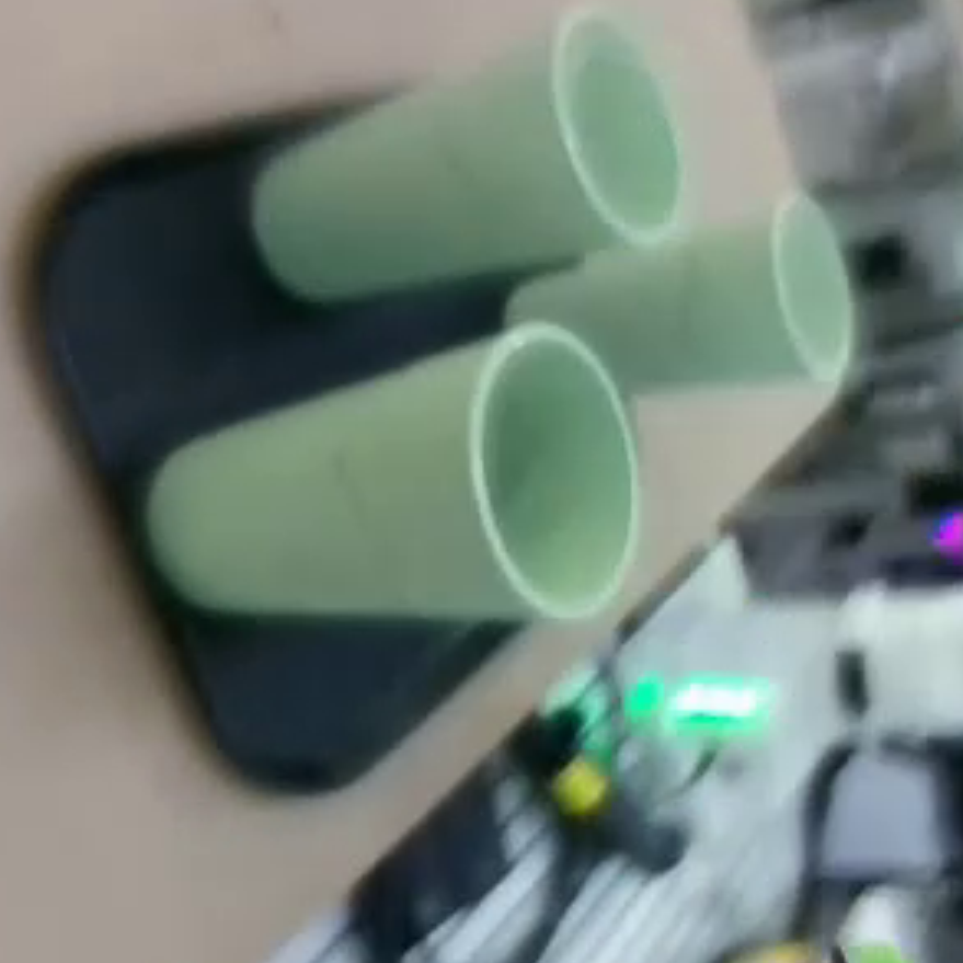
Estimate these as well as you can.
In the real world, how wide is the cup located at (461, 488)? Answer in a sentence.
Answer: To grasp the cup located at (461, 488), the gripper must open about 7.3 cm.
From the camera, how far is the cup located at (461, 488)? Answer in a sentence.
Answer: The distance between the lens and the cup located at (461, 488) is 32.2 cm.
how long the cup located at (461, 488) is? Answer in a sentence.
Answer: End to end, the cup located at (461, 488) spans about 16.7 cm.
